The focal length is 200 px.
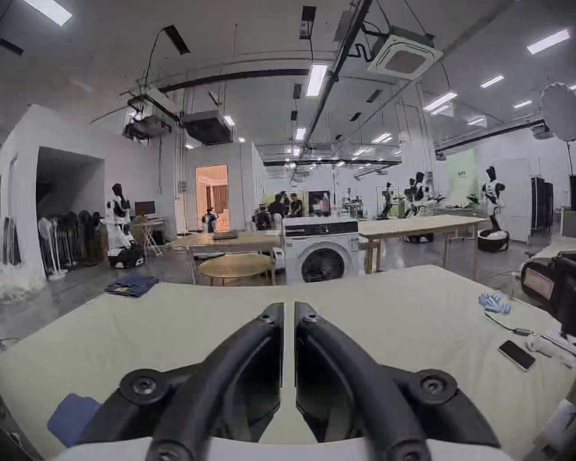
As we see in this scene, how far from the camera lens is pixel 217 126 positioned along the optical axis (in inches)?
188.73

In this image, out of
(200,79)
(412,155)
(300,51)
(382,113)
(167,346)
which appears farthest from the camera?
(382,113)

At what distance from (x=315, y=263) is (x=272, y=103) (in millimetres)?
7595

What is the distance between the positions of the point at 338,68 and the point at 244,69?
2914 mm

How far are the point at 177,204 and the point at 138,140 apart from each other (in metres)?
2.524

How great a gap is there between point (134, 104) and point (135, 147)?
1.274 m

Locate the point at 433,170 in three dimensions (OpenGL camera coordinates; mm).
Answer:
(4895, 1911, -5396)

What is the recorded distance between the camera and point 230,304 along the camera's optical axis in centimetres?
84.1

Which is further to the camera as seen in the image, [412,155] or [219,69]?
[412,155]

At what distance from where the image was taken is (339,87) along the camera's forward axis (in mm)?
5863

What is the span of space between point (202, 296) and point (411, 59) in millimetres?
4001

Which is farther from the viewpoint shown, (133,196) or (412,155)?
(412,155)

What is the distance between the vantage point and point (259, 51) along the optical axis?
377.1 centimetres

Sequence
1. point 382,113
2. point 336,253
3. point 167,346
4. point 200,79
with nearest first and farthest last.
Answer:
point 167,346 → point 336,253 → point 200,79 → point 382,113

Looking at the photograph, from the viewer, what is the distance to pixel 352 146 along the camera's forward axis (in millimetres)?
7806

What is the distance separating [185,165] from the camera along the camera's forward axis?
581.8cm

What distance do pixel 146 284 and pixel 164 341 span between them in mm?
525

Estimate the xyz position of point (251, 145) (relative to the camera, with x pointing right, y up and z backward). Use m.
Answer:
(-1.187, 2.719, -6.003)

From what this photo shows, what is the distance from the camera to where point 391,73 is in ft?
8.165

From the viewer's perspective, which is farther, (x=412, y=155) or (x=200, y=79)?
(x=412, y=155)

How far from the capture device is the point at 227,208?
6.314 meters

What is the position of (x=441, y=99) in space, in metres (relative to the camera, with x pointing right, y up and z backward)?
(3.727, 3.049, -3.155)

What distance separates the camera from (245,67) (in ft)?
13.847
